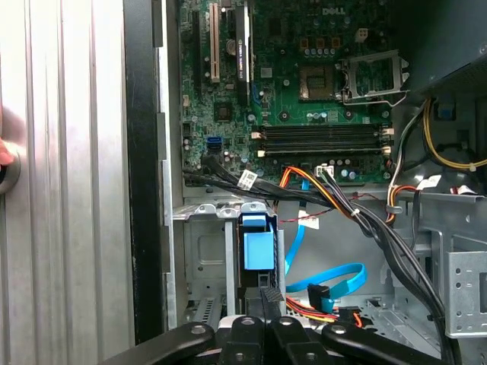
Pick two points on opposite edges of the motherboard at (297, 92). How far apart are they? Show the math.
Real span ≈ 24.8 cm
Edge pixels: (182, 92), (405, 92)
Apparent span = 405 − 182 = 223 px
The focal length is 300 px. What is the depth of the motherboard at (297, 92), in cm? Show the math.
Depth = focal length × real span ÷ apparent span = 300 × 24.8 ÷ 223 = 33.4 cm
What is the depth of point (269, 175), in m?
0.351
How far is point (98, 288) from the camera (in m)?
0.376
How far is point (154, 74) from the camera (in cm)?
19.8
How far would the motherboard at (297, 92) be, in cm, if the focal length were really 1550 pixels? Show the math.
Depth = focal length × real span ÷ apparent span = 1550 × 24.8 ÷ 223 = 172.4 cm
